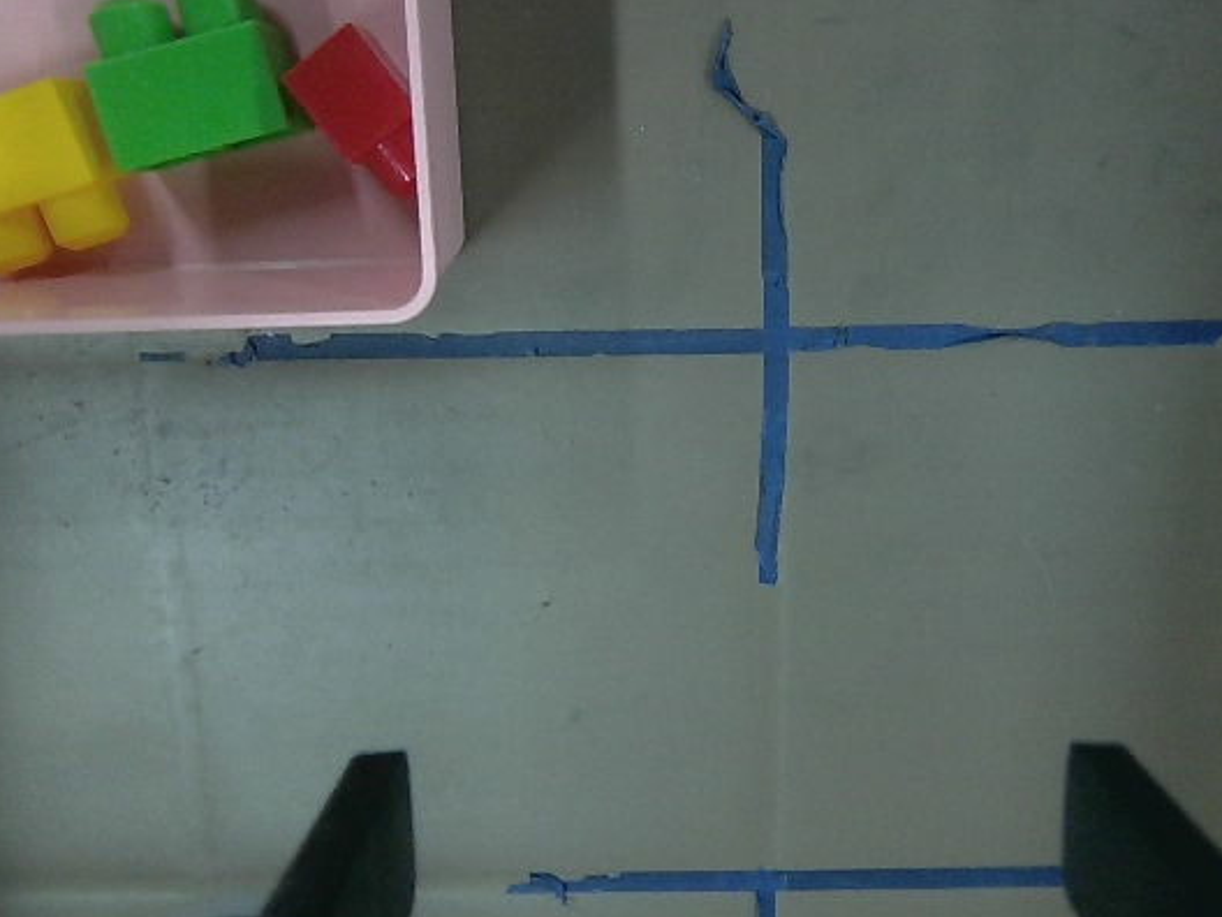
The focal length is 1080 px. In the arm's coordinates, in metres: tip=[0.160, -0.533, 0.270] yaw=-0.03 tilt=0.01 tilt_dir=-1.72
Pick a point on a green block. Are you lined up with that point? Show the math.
Green block: pixel (202, 93)
Where the gripper would land: (685, 443)
Gap right in the picture: about -0.166 m
Gap up in the picture: about 0.134 m
Picture right, in the arm's axes = (cos(yaw), sin(yaw)) = (cos(-0.03), sin(-0.03)) = (1.000, -0.030)
Picture up, in the arm's axes = (-sin(yaw), cos(yaw)) = (0.030, 1.000)
Move = gap right * picture right + gap up * picture up = -0.166 * (1.000, -0.030) + 0.134 * (0.030, 1.000) = (-0.162, 0.139) m
Target = tip + move = (0.160, -0.533) + (-0.162, 0.139) = (-0.002, -0.394) m
Length of the move = sqrt((-0.162)^2 + 0.139^2) = 0.213 m
Lined up (within 0.02 m)? 0.213 >= 0.02, so no
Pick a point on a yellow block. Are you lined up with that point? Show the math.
Yellow block: pixel (12, 170)
Where the gripper would land: (685, 443)
Gap right in the picture: about -0.236 m
Gap up in the picture: about 0.110 m
Picture right, in the arm's axes = (cos(yaw), sin(yaw)) = (cos(-0.03), sin(-0.03)) = (1.000, -0.030)
Picture up, in the arm's axes = (-sin(yaw), cos(yaw)) = (0.030, 1.000)
Move = gap right * picture right + gap up * picture up = -0.236 * (1.000, -0.030) + 0.110 * (0.030, 1.000) = (-0.233, 0.117) m
Target = tip + move = (0.160, -0.533) + (-0.233, 0.117) = (-0.073, -0.416) m
Length of the move = sqrt((-0.233)^2 + 0.117^2) = 0.261 m
Lined up (within 0.02 m)? 0.261 >= 0.02, so no
